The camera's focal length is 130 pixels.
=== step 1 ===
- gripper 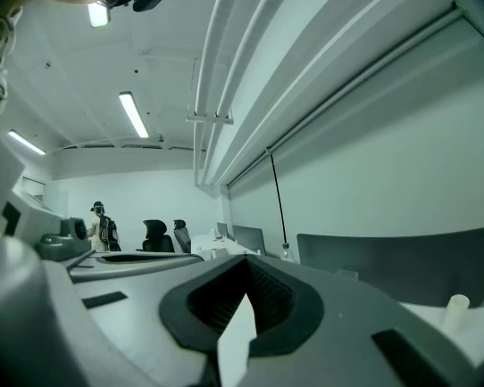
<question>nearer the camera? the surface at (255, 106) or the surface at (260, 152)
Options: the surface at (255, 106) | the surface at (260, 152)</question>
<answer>the surface at (255, 106)</answer>
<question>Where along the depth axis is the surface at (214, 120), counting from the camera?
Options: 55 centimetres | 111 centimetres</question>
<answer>111 centimetres</answer>
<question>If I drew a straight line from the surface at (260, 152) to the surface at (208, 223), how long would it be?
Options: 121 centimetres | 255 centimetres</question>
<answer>255 centimetres</answer>
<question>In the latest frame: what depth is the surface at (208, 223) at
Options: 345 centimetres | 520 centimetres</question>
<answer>345 centimetres</answer>
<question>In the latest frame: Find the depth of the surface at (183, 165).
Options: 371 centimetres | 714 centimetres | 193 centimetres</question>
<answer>371 centimetres</answer>
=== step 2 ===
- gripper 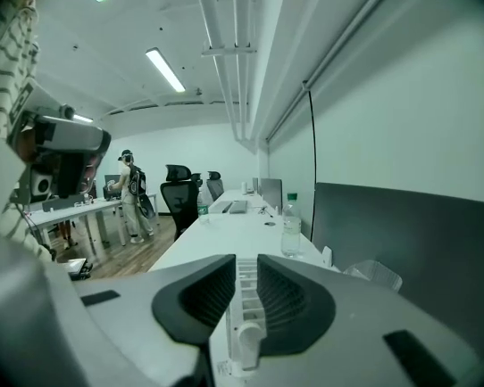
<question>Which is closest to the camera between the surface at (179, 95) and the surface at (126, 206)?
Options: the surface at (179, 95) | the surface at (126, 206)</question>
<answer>the surface at (126, 206)</answer>
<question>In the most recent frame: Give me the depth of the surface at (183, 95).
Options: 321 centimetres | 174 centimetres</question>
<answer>321 centimetres</answer>
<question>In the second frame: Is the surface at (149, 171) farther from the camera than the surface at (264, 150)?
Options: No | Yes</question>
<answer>Yes</answer>
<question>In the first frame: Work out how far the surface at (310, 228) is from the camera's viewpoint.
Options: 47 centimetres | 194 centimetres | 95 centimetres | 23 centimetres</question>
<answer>95 centimetres</answer>
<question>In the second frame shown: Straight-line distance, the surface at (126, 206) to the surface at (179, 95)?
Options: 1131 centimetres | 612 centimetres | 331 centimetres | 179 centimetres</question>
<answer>331 centimetres</answer>
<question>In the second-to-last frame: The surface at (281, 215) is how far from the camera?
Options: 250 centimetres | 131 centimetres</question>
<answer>131 centimetres</answer>
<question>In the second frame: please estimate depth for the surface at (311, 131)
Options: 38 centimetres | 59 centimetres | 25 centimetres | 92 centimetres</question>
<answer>92 centimetres</answer>
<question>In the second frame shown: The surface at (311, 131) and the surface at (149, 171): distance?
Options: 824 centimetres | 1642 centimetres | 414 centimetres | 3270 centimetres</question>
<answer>414 centimetres</answer>
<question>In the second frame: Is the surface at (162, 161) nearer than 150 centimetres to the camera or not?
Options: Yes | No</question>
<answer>No</answer>
